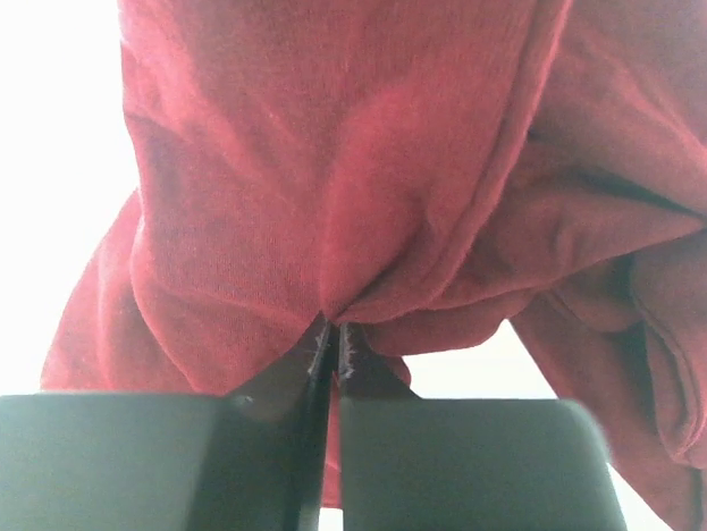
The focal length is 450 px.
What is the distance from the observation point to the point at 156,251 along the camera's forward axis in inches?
5.27

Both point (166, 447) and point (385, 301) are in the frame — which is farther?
point (385, 301)

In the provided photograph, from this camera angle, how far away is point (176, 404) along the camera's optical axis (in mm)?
34

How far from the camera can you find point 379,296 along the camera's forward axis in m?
0.125

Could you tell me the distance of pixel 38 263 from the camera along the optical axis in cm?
19.8

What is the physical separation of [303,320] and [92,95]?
147 millimetres

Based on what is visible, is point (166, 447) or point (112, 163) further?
point (112, 163)

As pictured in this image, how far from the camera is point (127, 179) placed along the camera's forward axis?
7.73 inches

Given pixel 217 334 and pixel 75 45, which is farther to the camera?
pixel 75 45

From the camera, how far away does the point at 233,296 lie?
0.136 meters

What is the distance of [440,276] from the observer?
0.120 m

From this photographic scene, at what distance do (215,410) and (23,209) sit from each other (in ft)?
0.707

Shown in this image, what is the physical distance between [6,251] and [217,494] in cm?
22.0

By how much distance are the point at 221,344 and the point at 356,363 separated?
0.061 m

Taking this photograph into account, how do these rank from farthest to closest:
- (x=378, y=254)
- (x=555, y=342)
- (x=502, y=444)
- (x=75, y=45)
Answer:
(x=75, y=45)
(x=555, y=342)
(x=378, y=254)
(x=502, y=444)

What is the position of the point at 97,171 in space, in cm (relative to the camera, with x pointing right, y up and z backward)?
(-11.4, 4.1, -19.6)

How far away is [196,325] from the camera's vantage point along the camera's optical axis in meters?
0.140

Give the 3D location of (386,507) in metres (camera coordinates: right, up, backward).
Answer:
(0.002, -0.016, -0.029)

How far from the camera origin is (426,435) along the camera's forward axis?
3.2cm

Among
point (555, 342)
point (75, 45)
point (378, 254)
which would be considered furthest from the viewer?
point (75, 45)

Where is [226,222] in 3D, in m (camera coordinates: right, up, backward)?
(-0.037, 0.012, -0.130)

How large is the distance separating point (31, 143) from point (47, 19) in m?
0.054
